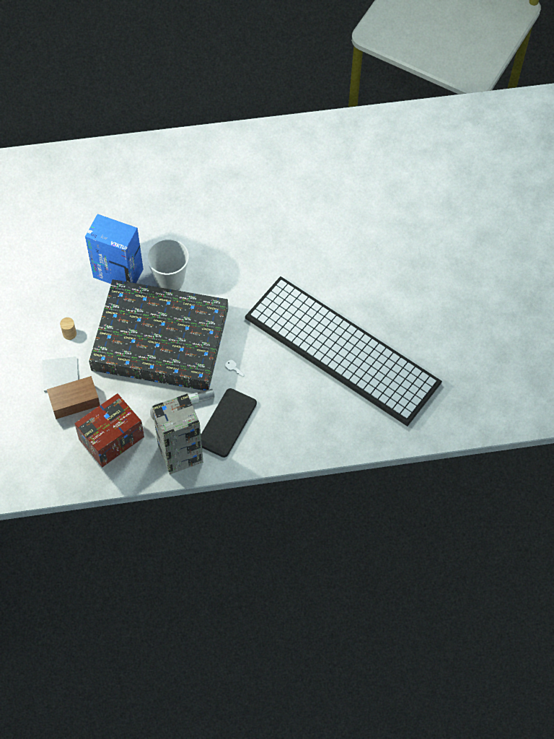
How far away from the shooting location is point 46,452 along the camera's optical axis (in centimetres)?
290.9

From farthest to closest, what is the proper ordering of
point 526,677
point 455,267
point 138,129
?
point 138,129
point 526,677
point 455,267

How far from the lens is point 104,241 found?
2.950 metres

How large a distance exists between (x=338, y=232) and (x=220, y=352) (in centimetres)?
40.8

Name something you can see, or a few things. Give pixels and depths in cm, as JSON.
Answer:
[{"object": "battery", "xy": [202, 396], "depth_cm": 295.2}, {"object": "box", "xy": [178, 434], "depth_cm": 273.7}]

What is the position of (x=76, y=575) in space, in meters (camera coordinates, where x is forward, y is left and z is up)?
(3.751, 0.540, -0.555)

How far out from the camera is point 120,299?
9.937ft

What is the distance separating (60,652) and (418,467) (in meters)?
1.105

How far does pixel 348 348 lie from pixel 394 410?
17.6 cm

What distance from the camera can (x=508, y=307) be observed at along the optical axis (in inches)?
121.44

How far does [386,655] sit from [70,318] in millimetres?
1309

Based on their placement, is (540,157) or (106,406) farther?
(540,157)

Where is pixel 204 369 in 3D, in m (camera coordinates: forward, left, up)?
(2.952, 0.154, -0.001)

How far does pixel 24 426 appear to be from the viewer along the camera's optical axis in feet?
9.634

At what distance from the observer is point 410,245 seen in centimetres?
315.7

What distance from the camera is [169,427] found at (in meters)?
2.723

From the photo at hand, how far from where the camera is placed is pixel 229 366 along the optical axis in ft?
9.858

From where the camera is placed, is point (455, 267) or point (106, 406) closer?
point (106, 406)
